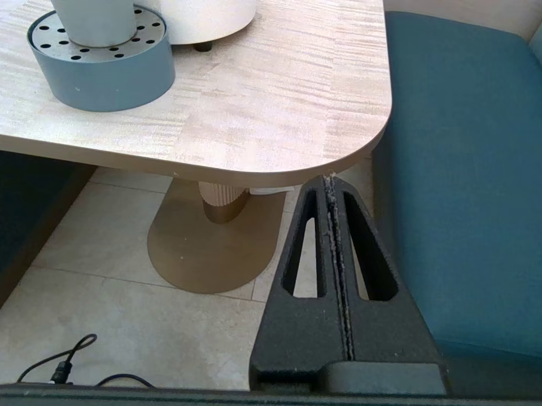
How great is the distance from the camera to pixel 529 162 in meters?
0.754

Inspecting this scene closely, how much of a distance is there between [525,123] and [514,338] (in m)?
0.578

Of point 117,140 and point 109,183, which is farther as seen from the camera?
point 109,183

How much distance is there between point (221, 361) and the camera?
891mm

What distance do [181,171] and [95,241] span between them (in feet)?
2.963

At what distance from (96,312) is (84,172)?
1.498ft

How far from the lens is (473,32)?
3.722ft

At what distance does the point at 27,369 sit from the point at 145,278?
321 millimetres

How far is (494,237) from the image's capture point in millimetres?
624

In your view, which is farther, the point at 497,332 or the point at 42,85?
the point at 497,332

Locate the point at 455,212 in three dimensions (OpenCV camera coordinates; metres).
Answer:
(0.345, 0.017, 0.660)

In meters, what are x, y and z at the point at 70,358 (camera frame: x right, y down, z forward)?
(-0.468, 0.365, 0.872)

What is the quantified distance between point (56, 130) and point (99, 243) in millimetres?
844

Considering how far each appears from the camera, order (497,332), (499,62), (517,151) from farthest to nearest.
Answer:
(499,62) > (517,151) > (497,332)

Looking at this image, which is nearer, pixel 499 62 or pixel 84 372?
pixel 84 372

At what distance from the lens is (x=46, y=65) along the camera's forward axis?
1.059ft

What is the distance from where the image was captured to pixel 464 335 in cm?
51.8

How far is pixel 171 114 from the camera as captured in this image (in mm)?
348

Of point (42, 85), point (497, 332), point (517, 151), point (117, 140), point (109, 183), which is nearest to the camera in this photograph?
point (117, 140)

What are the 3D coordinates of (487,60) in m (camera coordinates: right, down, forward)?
(0.635, -0.421, 1.027)

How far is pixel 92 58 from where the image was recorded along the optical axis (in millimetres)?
318

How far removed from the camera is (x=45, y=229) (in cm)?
103.1

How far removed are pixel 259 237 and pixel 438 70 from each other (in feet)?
2.316
